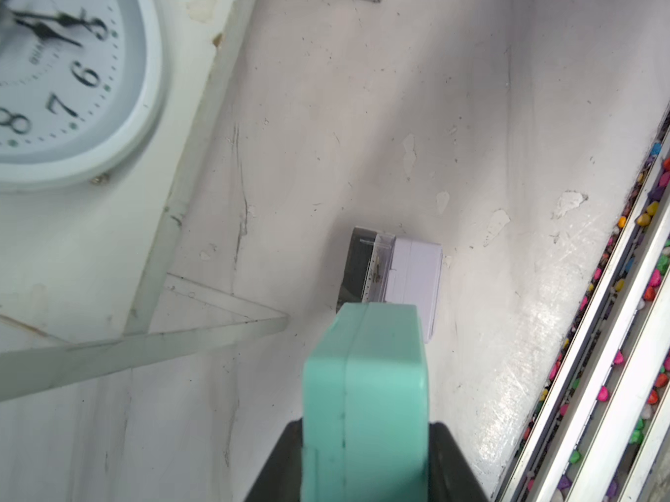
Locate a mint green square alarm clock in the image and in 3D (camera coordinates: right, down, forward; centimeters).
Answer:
(368,372), at (0.8, 2.7, 7.7)

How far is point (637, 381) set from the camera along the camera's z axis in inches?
8.65

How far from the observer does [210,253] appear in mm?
307

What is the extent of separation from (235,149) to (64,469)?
0.979 ft

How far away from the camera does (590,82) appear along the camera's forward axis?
9.88 inches

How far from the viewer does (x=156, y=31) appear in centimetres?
11.3

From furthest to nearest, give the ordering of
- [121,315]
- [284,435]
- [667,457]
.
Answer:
[667,457], [121,315], [284,435]

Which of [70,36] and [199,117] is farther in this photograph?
[199,117]

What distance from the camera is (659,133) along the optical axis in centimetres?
23.7

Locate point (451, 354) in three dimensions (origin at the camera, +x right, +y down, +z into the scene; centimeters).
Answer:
(9.2, 7.6, 25.0)

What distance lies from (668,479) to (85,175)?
365 mm

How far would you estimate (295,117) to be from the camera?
0.31 metres

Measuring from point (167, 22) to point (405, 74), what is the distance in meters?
0.20

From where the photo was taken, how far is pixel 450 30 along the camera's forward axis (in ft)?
0.93

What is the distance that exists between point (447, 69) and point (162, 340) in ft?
0.92

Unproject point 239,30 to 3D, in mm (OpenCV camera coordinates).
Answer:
(-37, -82, 139)

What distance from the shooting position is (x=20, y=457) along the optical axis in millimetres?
324

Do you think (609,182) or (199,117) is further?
(609,182)
